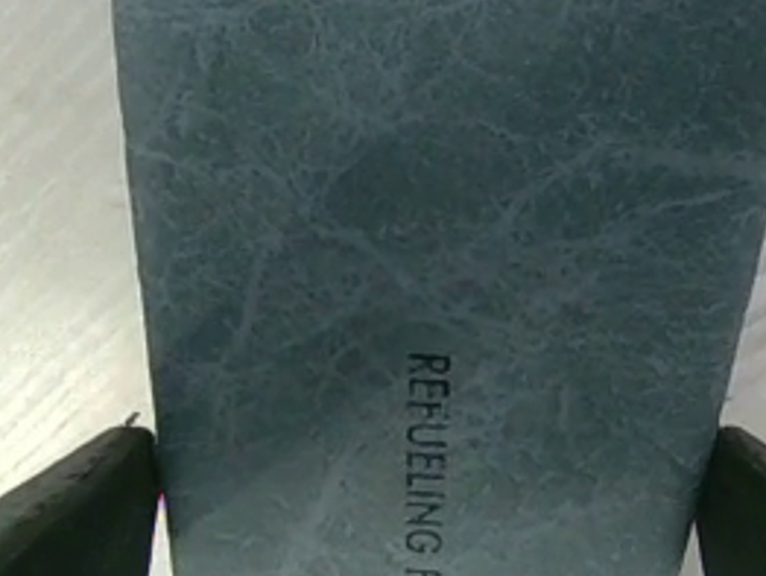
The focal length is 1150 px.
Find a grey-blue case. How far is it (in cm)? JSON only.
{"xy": [460, 83], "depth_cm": 11.1}
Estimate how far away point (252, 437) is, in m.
0.137
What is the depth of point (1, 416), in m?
0.180
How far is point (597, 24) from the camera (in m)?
0.106
